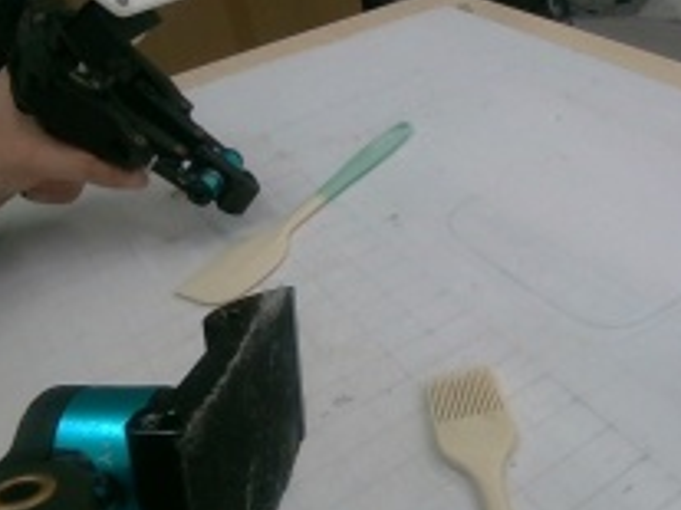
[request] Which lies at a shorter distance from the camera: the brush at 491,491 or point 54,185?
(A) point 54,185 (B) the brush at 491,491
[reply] (B) the brush at 491,491
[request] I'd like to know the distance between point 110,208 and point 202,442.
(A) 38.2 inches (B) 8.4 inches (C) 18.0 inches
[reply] (C) 18.0 inches
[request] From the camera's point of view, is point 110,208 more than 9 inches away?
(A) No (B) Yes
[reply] (B) Yes
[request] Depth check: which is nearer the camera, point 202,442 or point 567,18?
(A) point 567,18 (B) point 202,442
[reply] (B) point 202,442
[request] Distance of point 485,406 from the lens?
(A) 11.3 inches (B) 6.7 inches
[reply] (A) 11.3 inches
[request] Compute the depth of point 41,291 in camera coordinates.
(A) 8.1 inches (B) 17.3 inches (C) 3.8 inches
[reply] (B) 17.3 inches
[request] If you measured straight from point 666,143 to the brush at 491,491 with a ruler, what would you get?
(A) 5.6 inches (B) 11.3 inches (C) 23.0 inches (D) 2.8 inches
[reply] (B) 11.3 inches
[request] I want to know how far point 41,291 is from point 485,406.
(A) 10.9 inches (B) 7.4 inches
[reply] (A) 10.9 inches
